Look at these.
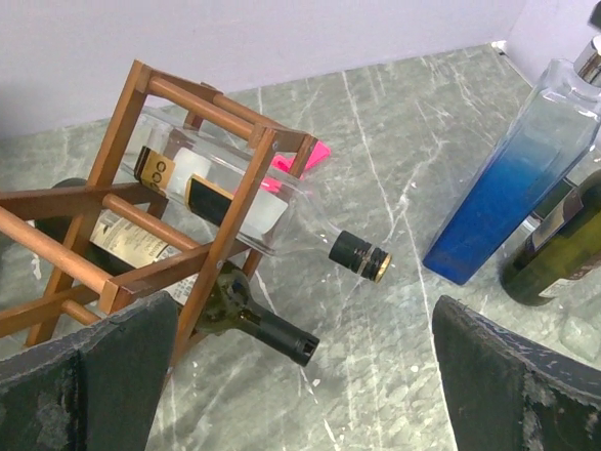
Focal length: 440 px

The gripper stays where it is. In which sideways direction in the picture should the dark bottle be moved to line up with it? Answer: Right
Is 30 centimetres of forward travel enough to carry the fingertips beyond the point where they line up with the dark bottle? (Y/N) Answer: Y
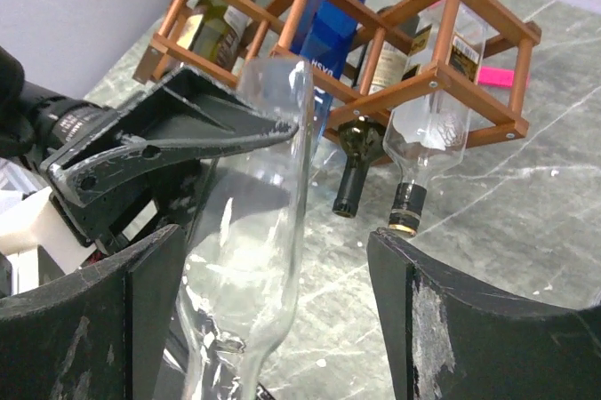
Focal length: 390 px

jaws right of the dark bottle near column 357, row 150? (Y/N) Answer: N
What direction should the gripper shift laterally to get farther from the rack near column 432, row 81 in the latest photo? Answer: Left
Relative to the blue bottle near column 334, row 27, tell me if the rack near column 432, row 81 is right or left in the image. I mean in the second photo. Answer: Right
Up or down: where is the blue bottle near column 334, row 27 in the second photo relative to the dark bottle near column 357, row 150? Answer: Up
